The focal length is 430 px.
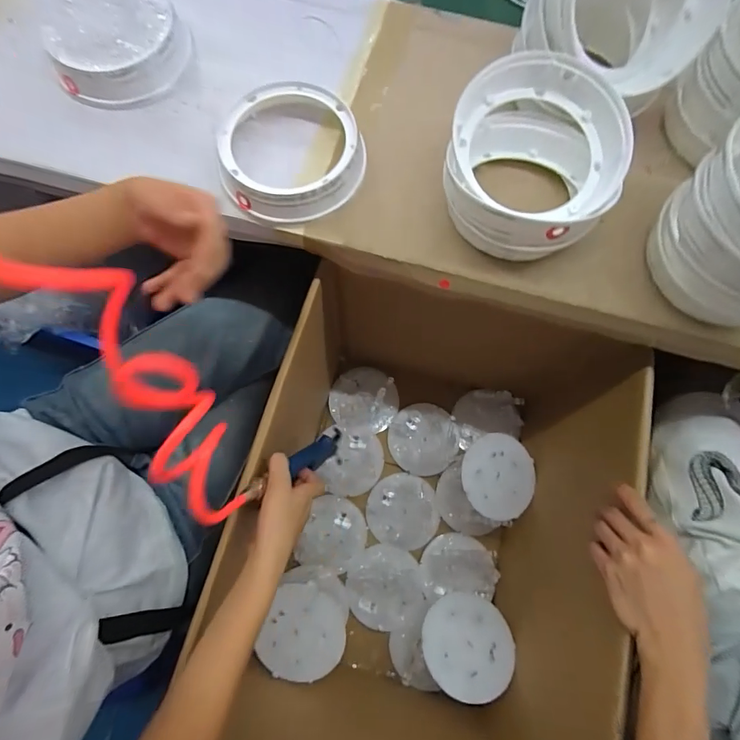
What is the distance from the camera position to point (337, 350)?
2.828 ft

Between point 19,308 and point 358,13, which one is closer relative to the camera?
point 358,13

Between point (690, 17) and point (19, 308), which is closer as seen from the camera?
point (690, 17)

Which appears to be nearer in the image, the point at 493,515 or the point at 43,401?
the point at 43,401

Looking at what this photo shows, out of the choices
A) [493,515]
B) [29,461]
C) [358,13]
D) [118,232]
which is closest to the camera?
[118,232]

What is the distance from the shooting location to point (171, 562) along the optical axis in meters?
0.474

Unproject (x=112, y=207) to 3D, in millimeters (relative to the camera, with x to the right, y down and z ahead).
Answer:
(-218, -138, 365)

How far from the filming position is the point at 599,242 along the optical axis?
0.447 meters

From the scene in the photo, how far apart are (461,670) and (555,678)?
120 millimetres

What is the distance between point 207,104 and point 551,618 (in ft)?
2.562

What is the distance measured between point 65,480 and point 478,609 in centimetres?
56.8

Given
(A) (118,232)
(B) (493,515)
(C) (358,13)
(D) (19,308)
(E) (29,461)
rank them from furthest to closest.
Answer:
(D) (19,308) → (B) (493,515) → (C) (358,13) → (E) (29,461) → (A) (118,232)

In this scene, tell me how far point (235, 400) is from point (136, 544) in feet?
0.703

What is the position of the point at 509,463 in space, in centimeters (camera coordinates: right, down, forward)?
(21.9, 14.7, 67.4)

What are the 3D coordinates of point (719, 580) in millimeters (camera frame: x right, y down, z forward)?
(379, 228, 466)

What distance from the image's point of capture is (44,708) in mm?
285

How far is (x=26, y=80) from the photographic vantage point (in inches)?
20.20

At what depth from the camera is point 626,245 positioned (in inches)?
17.58

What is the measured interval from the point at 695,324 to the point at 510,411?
1.232 feet

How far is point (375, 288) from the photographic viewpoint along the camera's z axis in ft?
2.692

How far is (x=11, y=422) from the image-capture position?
50.3 cm

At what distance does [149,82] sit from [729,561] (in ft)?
2.664

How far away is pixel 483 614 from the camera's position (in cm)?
63.6
